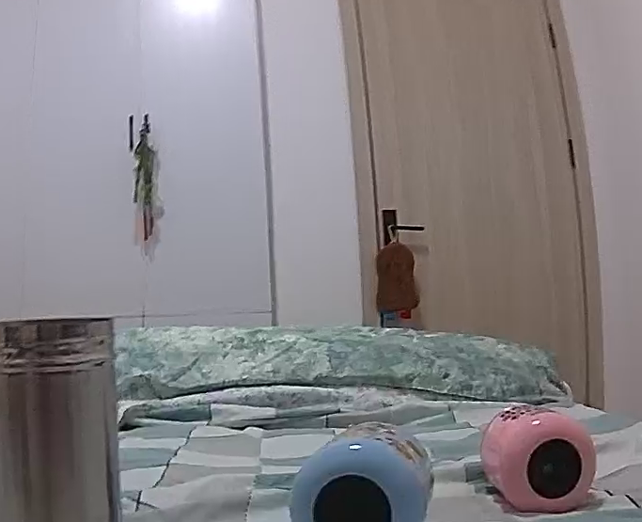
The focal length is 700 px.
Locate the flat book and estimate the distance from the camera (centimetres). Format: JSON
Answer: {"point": null, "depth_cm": null}
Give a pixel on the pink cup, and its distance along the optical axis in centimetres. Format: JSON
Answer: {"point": [540, 458], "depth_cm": 51}
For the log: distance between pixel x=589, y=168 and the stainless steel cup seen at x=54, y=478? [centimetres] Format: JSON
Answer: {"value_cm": 269}
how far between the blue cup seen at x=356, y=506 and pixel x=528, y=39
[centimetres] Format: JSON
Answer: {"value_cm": 267}
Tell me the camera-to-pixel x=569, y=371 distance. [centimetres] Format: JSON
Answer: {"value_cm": 251}
